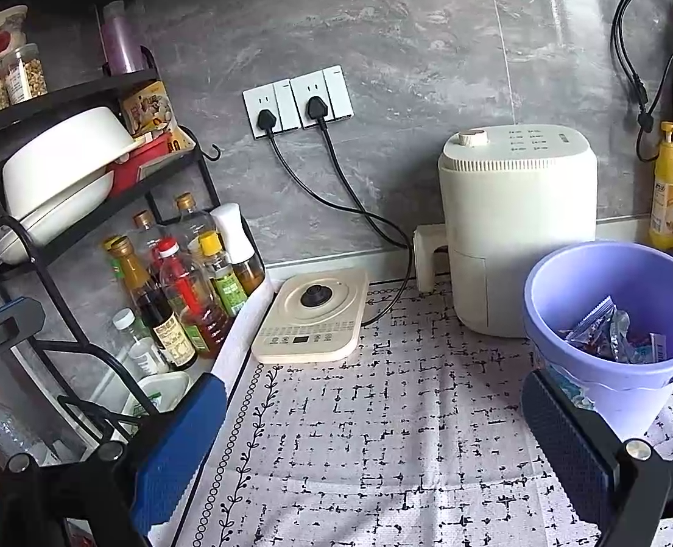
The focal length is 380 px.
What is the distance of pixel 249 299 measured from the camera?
674 mm

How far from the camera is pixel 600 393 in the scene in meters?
0.23

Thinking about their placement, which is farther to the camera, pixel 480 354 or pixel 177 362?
pixel 177 362

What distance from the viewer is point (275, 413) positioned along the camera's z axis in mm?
483

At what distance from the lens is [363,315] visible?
62.1 centimetres

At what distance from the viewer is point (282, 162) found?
614 mm

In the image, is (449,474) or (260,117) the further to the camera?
(260,117)

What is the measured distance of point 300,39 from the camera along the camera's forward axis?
0.51 meters

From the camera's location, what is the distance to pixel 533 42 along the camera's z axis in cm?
44.1

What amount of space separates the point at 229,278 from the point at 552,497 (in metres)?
0.58

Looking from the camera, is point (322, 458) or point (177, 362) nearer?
point (322, 458)

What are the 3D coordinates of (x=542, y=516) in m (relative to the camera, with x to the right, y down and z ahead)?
(0.190, 0.235, 0.262)

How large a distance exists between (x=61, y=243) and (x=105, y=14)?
441mm

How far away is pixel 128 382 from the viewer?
0.37 meters

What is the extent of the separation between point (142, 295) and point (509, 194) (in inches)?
21.65

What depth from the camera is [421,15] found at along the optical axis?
1.506 feet

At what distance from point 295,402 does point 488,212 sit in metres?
0.35

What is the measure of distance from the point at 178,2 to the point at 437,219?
62.1cm

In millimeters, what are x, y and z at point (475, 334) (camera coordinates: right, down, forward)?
(198, 89, 506)

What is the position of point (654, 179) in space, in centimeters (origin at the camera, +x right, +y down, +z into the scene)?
(58.9, -17.6, 49.6)

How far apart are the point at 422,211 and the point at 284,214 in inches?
9.90
